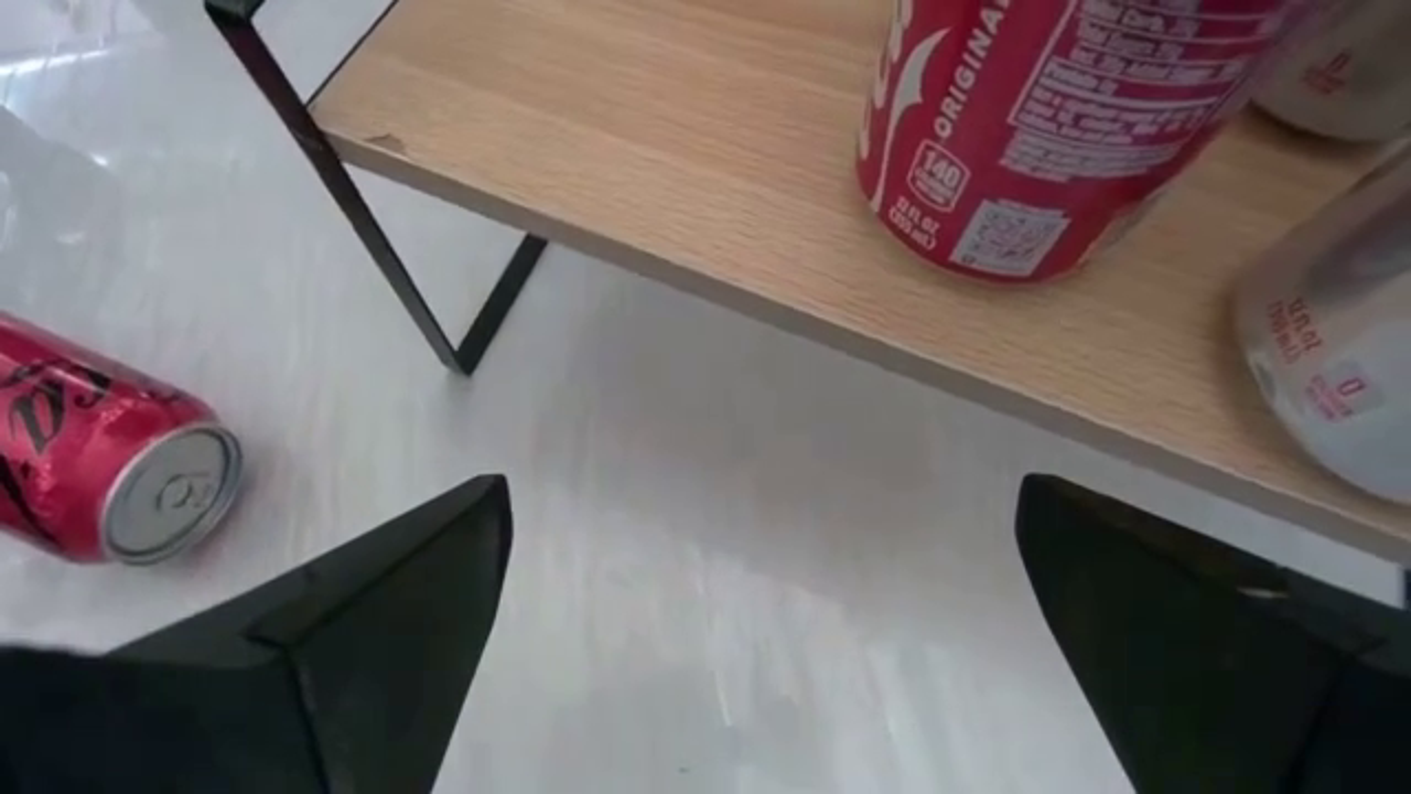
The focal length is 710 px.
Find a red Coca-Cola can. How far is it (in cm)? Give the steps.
Pixel: (120, 453)
Edges: (53, 550), (132, 370)
Apparent size = √((132 - 53)² + (550 - 370)²) = 197 px
Physical size ≈ 6.4 cm
Distance from the camera = focal length × physical size / apparent size = 710 × 6.4 / 197 = 23.1 cm
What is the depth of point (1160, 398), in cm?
15.6
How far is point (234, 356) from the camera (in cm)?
31.4
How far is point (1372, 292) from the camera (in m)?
0.12
